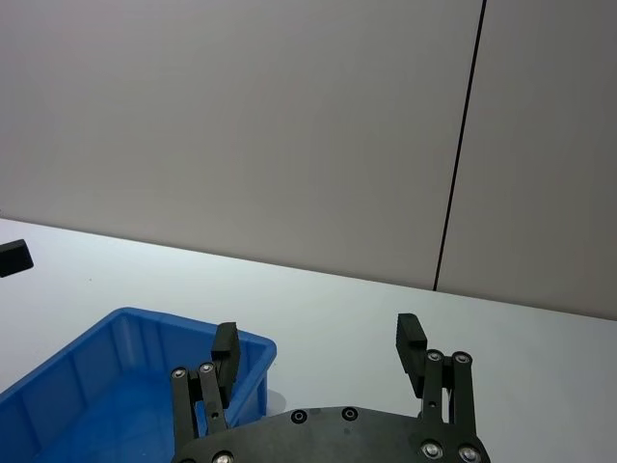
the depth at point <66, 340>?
44.9 centimetres.
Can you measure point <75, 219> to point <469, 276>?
70.1 centimetres.
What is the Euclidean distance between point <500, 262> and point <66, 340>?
56.6 centimetres.
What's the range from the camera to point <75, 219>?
71.7 centimetres.
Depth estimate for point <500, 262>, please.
52.1 centimetres.
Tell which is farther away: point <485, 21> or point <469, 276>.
Point <469, 276>.
